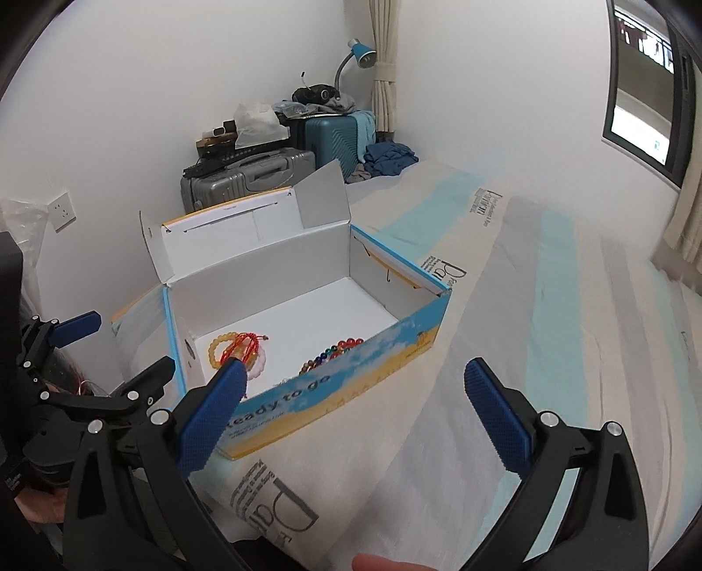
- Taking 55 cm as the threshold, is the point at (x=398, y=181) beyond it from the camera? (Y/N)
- Y
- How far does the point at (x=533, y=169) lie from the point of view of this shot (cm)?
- 90 cm
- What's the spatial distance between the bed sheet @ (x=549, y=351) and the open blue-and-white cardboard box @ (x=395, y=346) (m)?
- 0.34 m
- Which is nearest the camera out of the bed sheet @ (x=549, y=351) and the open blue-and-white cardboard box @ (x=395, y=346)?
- the open blue-and-white cardboard box
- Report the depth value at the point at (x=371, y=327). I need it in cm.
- 44 cm
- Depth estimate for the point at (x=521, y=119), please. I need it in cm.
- 81 cm
